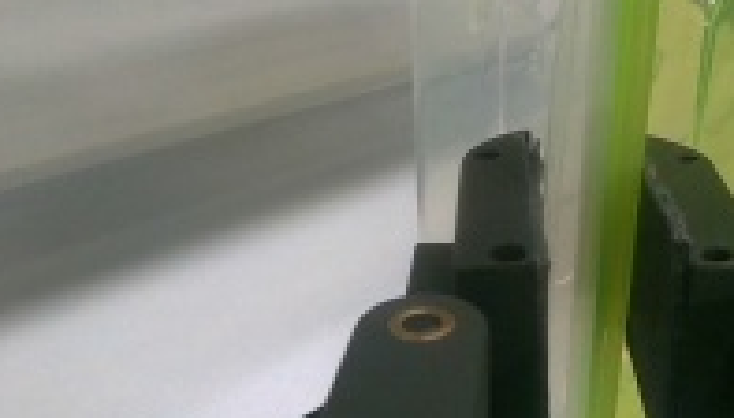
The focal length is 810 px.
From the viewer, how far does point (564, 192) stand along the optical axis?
0.10 m

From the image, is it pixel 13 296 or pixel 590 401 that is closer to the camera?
pixel 590 401

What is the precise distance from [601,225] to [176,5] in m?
0.28

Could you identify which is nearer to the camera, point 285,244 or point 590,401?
point 590,401

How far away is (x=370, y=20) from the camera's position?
1.273 feet

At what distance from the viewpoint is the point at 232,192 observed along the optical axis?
0.32 metres

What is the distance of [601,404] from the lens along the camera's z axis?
10.2 centimetres

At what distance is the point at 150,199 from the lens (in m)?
0.31

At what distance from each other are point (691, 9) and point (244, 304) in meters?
0.19

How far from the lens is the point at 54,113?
0.971 ft

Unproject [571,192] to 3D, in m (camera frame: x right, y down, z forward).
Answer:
(0.025, -0.002, 0.096)

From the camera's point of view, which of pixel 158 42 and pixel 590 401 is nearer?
pixel 590 401

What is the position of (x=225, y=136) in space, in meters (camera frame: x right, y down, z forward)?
(-0.053, -0.028, 0.335)

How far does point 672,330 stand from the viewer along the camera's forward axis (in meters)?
0.08

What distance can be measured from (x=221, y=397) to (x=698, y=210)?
212mm

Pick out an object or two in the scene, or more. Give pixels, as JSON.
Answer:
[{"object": "clear wall", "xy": [482, 1]}]

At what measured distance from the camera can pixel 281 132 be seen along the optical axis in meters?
0.35

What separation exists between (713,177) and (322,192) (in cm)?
24.9
